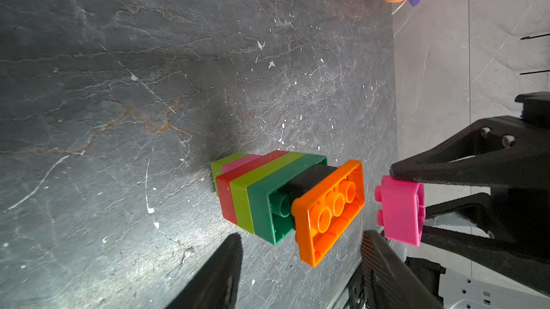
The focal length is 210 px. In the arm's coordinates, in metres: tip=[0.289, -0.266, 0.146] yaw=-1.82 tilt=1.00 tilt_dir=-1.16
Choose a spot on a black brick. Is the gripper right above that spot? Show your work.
Black brick: at (309, 179)
Where the gripper would land: (180, 199)
Offset right in the picture ~ 0.027 m
Offset up in the picture ~ 0.022 m
Picture right, in the arm's axes = (cos(yaw), sin(yaw)) = (cos(-1.82), sin(-1.82)) = (-0.247, -0.969)
Picture up, in the arm's axes = (-sin(yaw), cos(yaw)) = (0.969, -0.247)
Move = offset right * picture right + offset up * picture up = 0.027 * (-0.247, -0.969) + 0.022 * (0.969, -0.247) = (0.015, -0.032) m
Target = tip + move = (0.289, -0.266) + (0.015, -0.032) = (0.304, -0.298) m
Distance to move = sqrt(0.015**2 + (-0.032)**2) = 0.035 m
Lined up (within 0.02 m)? 0.035 >= 0.02, so no
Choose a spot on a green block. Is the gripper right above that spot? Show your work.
Green block: at (262, 194)
Where the gripper would land: (180, 199)
Offset right in the picture ~ 0.004 m
Offset up in the picture ~ 0.017 m
Picture right, in the arm's axes = (cos(yaw), sin(yaw)) = (cos(-1.82), sin(-1.82)) = (-0.247, -0.969)
Picture up, in the arm's axes = (-sin(yaw), cos(yaw)) = (0.969, -0.247)
Move = offset right * picture right + offset up * picture up = 0.004 * (-0.247, -0.969) + 0.017 * (0.969, -0.247) = (0.015, -0.008) m
Target = tip + move = (0.289, -0.266) + (0.015, -0.008) = (0.304, -0.274) m
Distance to move = sqrt(0.015**2 + (-0.008)**2) = 0.017 m
Lined up (within 0.02 m)? 0.017 < 0.02, so yes
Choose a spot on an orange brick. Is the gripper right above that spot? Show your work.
Orange brick: at (332, 211)
Where the gripper would land: (180, 199)
Offset right in the picture ~ 0.027 m
Offset up in the picture ~ 0.008 m (measured parallel to the ground, though from here the point appears below the landing spot)
Picture right, in the arm's axes = (cos(yaw), sin(yaw)) = (cos(-1.82), sin(-1.82)) = (-0.247, -0.969)
Picture up, in the arm's axes = (-sin(yaw), cos(yaw)) = (0.969, -0.247)
Move = offset right * picture right + offset up * picture up = 0.027 * (-0.247, -0.969) + 0.008 * (0.969, -0.247) = (0.001, -0.028) m
Target = tip + move = (0.289, -0.266) + (0.001, -0.028) = (0.290, -0.294) m
Distance to move = sqrt(0.001**2 + (-0.028)**2) = 0.028 m
Lined up (within 0.02 m)? 0.028 >= 0.02, so no
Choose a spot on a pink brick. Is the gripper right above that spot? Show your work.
Pink brick: at (402, 210)
Where the gripper would land: (180, 199)
Offset right in the picture ~ 0.057 m
Offset up in the picture ~ 0.006 m (measured parallel to the ground, though from here the point appears below the landing spot)
Picture right, in the arm's axes = (cos(yaw), sin(yaw)) = (cos(-1.82), sin(-1.82)) = (-0.247, -0.969)
Picture up, in the arm's axes = (-sin(yaw), cos(yaw)) = (0.969, -0.247)
Move = offset right * picture right + offset up * picture up = 0.057 * (-0.247, -0.969) + 0.006 * (0.969, -0.247) = (-0.008, -0.057) m
Target = tip + move = (0.289, -0.266) + (-0.008, -0.057) = (0.281, -0.323) m
Distance to move = sqrt((-0.008)**2 + (-0.057)**2) = 0.058 m
Lined up (within 0.02 m)? 0.058 >= 0.02, so no
